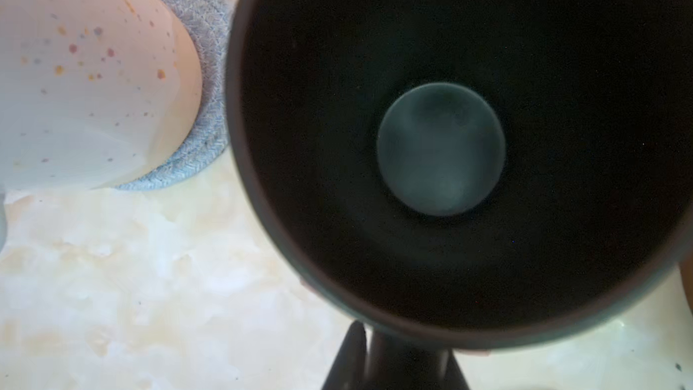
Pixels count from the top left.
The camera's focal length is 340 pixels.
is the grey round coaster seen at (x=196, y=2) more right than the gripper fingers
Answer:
No
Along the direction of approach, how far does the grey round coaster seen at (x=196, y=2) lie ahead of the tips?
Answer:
I'd say 12.3 cm.
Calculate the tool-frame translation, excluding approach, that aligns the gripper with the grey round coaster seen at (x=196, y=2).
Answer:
Shift 9.7 cm left and 7.3 cm up.
